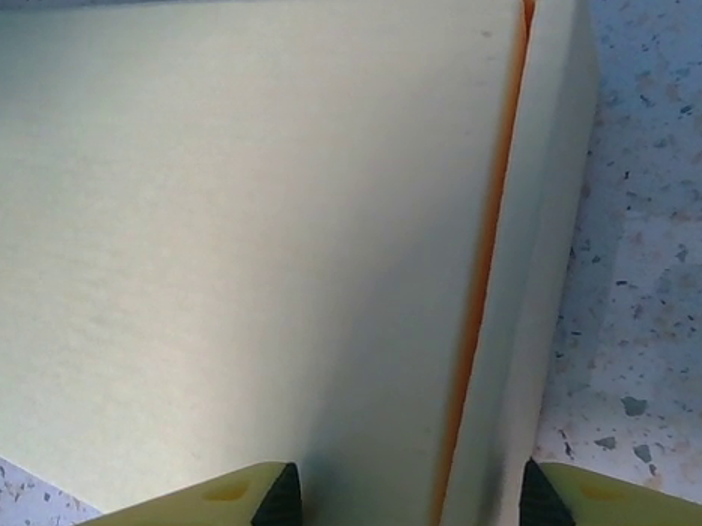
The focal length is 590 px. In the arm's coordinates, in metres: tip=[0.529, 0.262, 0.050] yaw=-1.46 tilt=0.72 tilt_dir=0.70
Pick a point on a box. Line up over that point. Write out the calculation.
Box: pixel (220, 238)
Spot straight below the gripper: (410, 492)
Error right in the picture ≈ -0.034 m
Error up in the picture ≈ 0.042 m
Picture right, in the arm's axes = (cos(yaw), sin(yaw)) = (cos(-1.46), sin(-1.46)) = (0.111, -0.994)
Picture up, in the arm's axes = (-sin(yaw), cos(yaw)) = (0.994, 0.111)
Move = error right · picture right + error up · picture up = -0.034 · (0.111, -0.994) + 0.042 · (0.994, 0.111) = (0.038, 0.038) m
New position = tip + move = (0.529, 0.262) + (0.038, 0.038) = (0.567, 0.300) m
Length of the move = √(0.038² + 0.038²) = 0.054 m
Lined up to begin with (within 0.02 m)? 0.054 ≥ 0.02, so no
